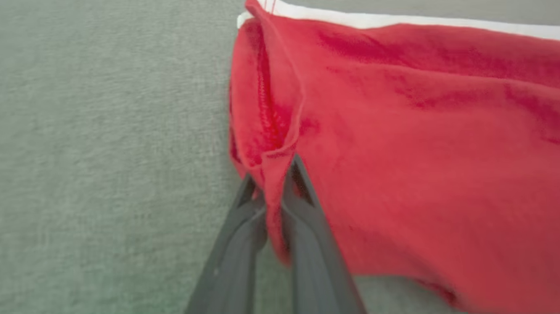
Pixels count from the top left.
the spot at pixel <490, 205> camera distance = 11.9 cm
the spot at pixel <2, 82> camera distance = 14.8 cm
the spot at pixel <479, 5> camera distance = 25.9 cm
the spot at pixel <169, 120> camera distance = 14.1 cm
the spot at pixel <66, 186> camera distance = 11.8 cm
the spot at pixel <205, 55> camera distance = 17.3 cm
